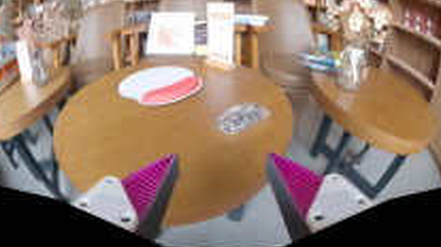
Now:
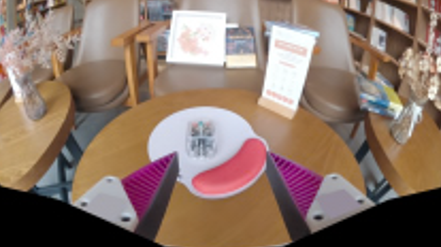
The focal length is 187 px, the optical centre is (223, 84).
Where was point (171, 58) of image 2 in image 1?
[150, 50]
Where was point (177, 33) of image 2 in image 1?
[155, 30]
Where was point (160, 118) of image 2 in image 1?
[132, 74]
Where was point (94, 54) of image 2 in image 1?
[88, 54]
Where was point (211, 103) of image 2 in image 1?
[170, 65]
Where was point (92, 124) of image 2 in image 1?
hidden
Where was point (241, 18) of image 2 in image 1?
hidden
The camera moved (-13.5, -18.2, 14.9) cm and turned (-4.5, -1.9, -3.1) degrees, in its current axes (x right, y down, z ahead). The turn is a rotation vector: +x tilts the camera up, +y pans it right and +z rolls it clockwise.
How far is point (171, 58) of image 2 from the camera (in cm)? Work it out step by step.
In image 1: (150, 50)
Lens distortion: too large to triangulate
Depth by eye ~ 94.8 cm
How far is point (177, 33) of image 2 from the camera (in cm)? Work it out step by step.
In image 1: (155, 30)
Lens distortion: too large to triangulate
Depth by eye ~ 96.7 cm
